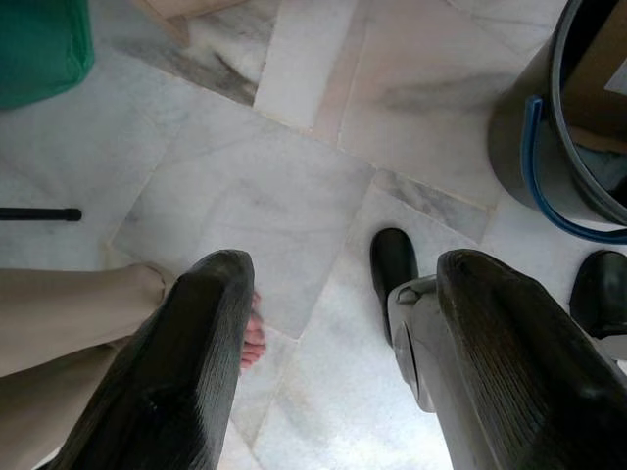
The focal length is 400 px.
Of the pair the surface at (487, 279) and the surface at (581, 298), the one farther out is the surface at (581, 298).
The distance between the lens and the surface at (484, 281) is 7.9 cm.
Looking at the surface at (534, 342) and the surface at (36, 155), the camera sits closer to the surface at (534, 342).
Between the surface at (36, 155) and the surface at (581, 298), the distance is 95.5 cm.
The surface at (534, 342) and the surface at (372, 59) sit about 64.3 cm from each other.
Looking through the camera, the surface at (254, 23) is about 64.7 cm away.
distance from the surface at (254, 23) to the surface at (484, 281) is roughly 68.7 cm
